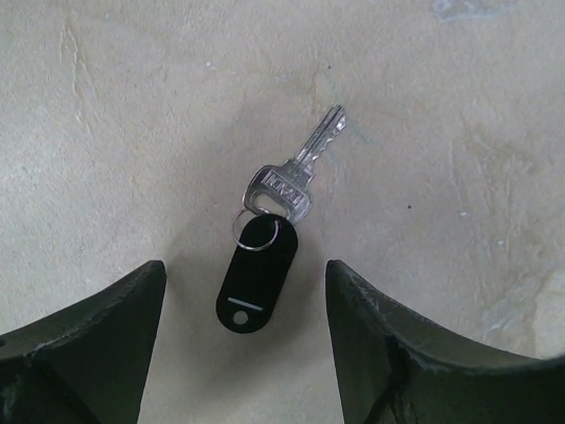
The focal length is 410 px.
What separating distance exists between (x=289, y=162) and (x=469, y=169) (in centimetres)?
7.2

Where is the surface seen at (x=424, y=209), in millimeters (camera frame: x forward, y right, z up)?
(164, 56, 1)

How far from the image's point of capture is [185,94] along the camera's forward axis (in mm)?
151

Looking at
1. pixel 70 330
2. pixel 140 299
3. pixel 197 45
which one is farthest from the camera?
pixel 197 45

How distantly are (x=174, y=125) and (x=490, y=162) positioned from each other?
0.126m

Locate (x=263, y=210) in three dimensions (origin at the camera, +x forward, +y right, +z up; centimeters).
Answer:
(15.8, -0.8, 0.1)

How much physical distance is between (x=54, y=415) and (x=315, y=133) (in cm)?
12.2

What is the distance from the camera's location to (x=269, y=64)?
15.3 centimetres

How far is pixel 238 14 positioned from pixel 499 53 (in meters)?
0.104

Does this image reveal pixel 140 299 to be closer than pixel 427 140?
Yes

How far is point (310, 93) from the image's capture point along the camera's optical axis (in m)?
0.156

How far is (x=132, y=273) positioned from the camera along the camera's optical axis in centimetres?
12.4

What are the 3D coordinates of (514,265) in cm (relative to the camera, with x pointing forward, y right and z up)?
(17.0, 9.5, -2.2)

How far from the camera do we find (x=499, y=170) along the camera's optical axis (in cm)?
16.6

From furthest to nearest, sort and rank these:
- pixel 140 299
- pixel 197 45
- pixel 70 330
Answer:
pixel 197 45 > pixel 140 299 > pixel 70 330

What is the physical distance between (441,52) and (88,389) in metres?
0.161

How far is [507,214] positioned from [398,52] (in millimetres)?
79

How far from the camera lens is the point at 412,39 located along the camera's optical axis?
15.7cm

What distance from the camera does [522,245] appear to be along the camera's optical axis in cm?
16.9

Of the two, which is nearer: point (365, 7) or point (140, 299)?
point (140, 299)

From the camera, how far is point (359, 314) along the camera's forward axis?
9.9cm

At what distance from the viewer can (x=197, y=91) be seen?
15.1 centimetres

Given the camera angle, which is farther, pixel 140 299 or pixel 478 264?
pixel 478 264
